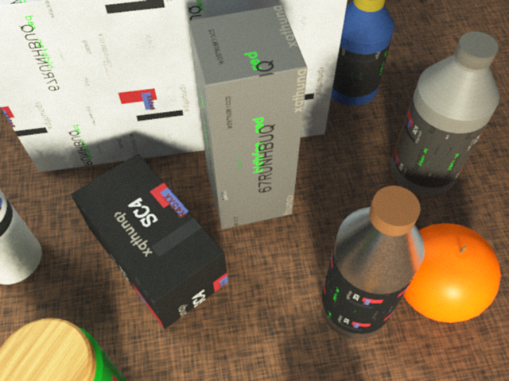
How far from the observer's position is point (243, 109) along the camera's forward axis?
15.77 inches

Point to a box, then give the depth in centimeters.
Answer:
(153, 239), 46.5 centimeters

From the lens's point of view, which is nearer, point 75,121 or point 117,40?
point 117,40

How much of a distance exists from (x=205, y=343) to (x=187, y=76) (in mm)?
237

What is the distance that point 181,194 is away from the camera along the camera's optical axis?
565mm

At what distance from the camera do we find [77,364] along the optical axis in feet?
1.134

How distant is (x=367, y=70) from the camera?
581 mm

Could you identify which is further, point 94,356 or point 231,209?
point 231,209

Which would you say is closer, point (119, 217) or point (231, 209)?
point (119, 217)

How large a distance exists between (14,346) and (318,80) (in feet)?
1.134

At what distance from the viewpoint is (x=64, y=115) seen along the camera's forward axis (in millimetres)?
514

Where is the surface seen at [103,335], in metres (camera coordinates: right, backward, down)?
(-0.132, -0.487, 0.127)

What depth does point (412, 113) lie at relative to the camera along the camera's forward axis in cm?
50.1

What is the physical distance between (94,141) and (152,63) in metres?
0.120

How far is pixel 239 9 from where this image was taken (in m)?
0.445

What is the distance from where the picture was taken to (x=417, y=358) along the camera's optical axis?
475 mm

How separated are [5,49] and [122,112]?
116mm

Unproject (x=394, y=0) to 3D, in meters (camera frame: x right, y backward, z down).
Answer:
(0.183, -0.724, -0.249)
